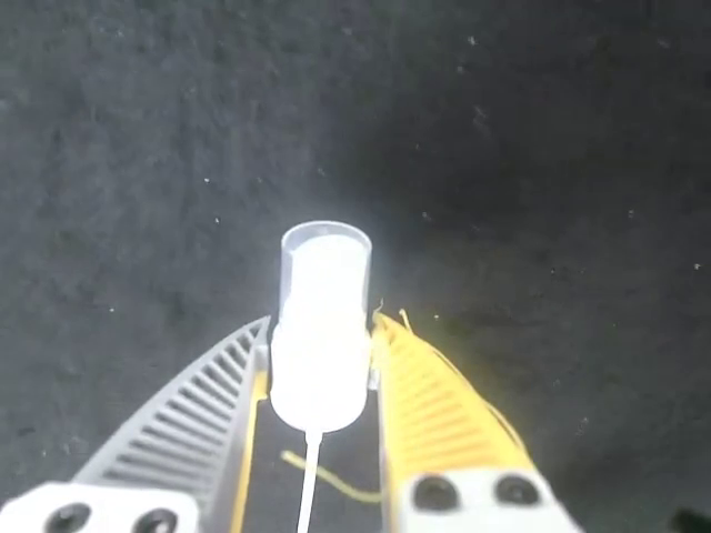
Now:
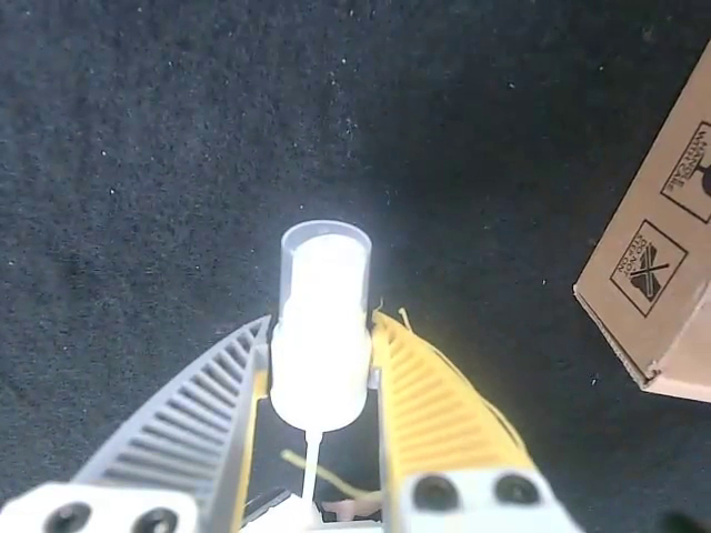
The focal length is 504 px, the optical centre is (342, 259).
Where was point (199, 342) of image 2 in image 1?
hidden
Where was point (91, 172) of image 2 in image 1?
[192, 203]
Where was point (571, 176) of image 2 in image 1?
out of view
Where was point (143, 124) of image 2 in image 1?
[247, 143]
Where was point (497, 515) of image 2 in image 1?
on the gripper
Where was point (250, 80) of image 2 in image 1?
[366, 76]
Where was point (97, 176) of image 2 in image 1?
[198, 206]
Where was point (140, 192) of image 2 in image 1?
[246, 219]
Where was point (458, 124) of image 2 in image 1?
[608, 95]
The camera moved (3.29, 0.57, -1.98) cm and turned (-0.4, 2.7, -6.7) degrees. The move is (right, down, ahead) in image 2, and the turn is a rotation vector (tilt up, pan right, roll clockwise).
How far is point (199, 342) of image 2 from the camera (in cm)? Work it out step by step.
In image 1: hidden, so can't triangulate
Depth: about 19.6 cm
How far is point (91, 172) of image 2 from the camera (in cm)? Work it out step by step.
In image 1: (192, 203)
Lens distortion: small
With the camera's turn undone = (192, 203) rotated by (0.4, -2.7, 6.7) degrees = (174, 180)
Parallax in x = 174 - 91 = 83 px
Pixels from centre = 174 - 342 = -168 px
Depth = (focal length * move right - pixels from centre * move ahead) / parallax = (504 * 3.29 - (-168) * (-1.98)) / 83 = (1658.16 - 332.64) / 83 = 1325.52 / 83 = 16.0 cm
